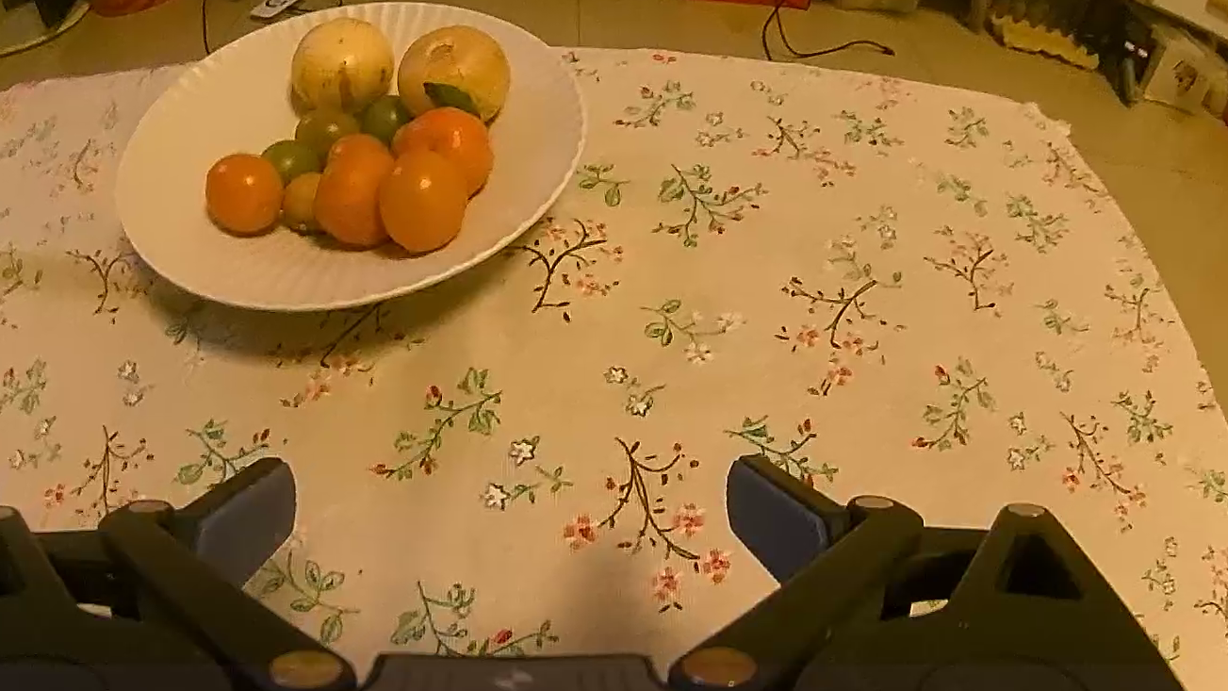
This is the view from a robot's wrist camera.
Pretend the robot grabs the white plate at [231, 102] and brings it to the pale yellow fruit at [450, 68]. Does the gripper carry it left or right in the frame? Right.
Is the pale yellow fruit at [450, 68] narrow enough for a parallel gripper with a 20 millimetres stroke? No.
